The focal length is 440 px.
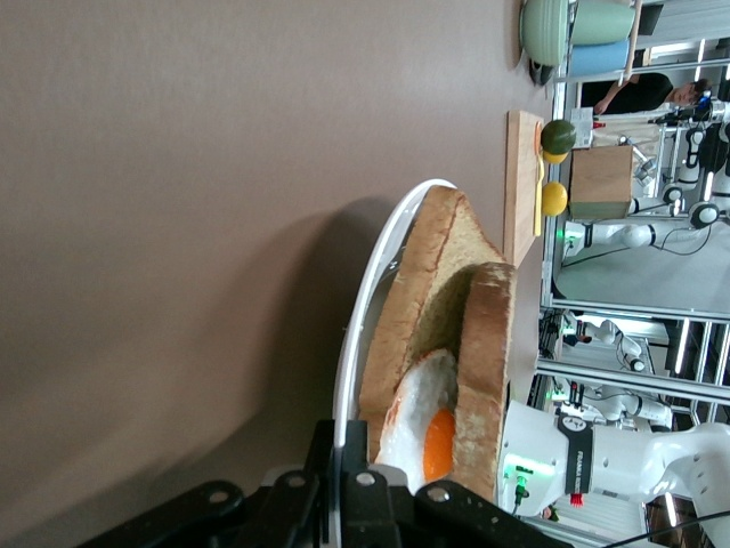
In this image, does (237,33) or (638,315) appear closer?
(237,33)

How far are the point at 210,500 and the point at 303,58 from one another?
0.16 metres

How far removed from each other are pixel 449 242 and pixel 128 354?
0.13 m

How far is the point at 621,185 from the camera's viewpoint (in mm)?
2520

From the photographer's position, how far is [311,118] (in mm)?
185

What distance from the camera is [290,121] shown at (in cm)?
17.2

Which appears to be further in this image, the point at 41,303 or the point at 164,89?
the point at 164,89

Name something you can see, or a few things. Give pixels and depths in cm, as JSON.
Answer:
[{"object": "fried egg", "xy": [421, 417], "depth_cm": 18.6}]

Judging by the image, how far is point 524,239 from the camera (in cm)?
76.5

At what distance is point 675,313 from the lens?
1.77 metres

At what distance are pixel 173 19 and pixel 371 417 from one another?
0.14 m

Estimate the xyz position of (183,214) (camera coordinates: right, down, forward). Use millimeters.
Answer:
(-55, -19, 130)

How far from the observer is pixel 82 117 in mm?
102

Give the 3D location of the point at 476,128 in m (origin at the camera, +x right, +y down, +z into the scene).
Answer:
(0.109, -0.153, 0.448)

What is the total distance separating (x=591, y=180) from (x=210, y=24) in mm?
2820

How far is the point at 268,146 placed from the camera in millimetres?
162

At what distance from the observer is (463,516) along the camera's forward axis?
10.0cm

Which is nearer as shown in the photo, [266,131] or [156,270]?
[156,270]
